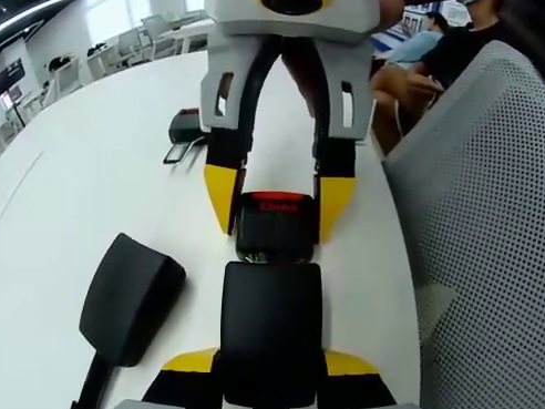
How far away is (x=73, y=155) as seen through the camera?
248 millimetres

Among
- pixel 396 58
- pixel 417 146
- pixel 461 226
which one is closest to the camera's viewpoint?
pixel 461 226

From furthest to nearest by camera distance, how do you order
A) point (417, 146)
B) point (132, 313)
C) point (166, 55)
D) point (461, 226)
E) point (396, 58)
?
point (166, 55), point (396, 58), point (417, 146), point (461, 226), point (132, 313)

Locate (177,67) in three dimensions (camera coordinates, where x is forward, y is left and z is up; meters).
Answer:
(0.449, 0.212, 0.327)

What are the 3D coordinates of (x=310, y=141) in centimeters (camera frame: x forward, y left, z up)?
(24.0, -4.0, 6.7)

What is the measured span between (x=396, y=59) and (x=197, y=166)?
1639 mm

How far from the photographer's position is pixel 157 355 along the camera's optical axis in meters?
0.112

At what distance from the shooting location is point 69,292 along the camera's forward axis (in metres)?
0.131

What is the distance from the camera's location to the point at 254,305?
0.104 m

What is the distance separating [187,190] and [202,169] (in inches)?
1.09

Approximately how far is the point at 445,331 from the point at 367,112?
16.3 centimetres

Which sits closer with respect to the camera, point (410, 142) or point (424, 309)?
point (424, 309)

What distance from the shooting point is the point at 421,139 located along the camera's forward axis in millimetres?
187

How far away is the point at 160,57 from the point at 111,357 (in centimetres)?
251.3

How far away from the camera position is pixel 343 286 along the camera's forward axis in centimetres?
14.4

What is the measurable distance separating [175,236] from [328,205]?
11.3 cm

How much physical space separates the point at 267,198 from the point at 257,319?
0.258ft

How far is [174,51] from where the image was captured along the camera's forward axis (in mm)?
1798

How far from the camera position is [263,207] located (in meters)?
0.152

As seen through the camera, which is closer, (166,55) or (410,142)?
(410,142)

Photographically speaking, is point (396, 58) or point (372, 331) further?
point (396, 58)

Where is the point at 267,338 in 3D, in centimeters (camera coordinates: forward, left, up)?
(9.4, 0.2, -6.0)

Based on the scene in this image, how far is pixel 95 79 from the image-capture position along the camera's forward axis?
2432 millimetres
